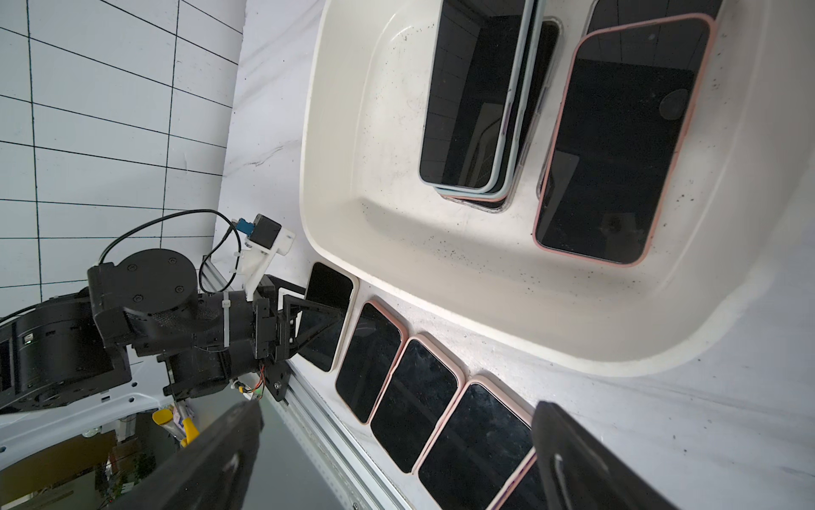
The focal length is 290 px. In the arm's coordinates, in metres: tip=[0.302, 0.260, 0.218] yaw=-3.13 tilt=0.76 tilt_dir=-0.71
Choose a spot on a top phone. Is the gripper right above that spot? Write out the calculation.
Top phone: at (485, 27)
Where the gripper would land: (506, 335)
Gap right in the image ~ -0.019 m
Gap up in the image ~ 0.219 m
Image right, in the arm's axes = (cos(yaw), sin(yaw)) = (cos(-3.13), sin(-3.13)) = (-1.000, -0.012)
Image up, in the arm's axes = (-sin(yaw), cos(yaw)) = (0.012, -1.000)
Move = gap right * image right + gap up * image up = -0.019 * (-1.000, -0.012) + 0.219 * (0.012, -1.000) = (0.022, -0.219) m
New position = tip + move = (0.302, 0.260) + (0.022, -0.219) = (0.324, 0.041) m
Distance to move = sqrt(0.022**2 + (-0.219)**2) = 0.220 m
Lined up (within 0.02 m)? 0.220 >= 0.02, so no
